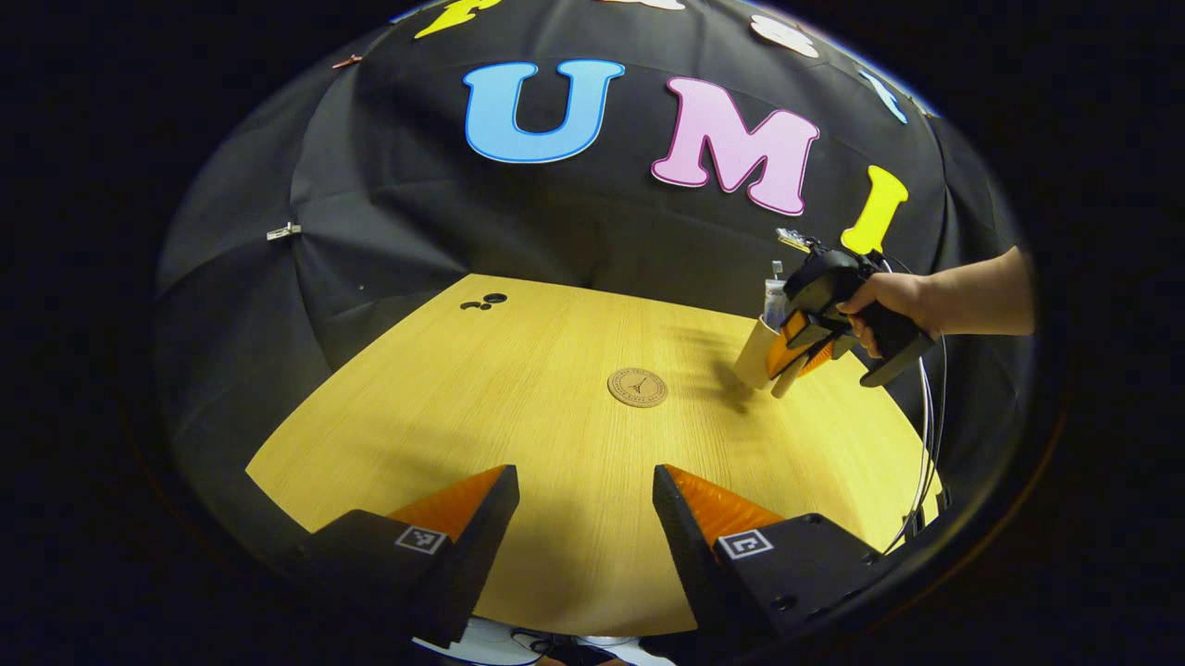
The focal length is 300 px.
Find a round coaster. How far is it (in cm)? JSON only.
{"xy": [635, 385], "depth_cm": 42.1}
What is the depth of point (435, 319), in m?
0.503
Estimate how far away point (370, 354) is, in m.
0.377
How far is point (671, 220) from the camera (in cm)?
56.7
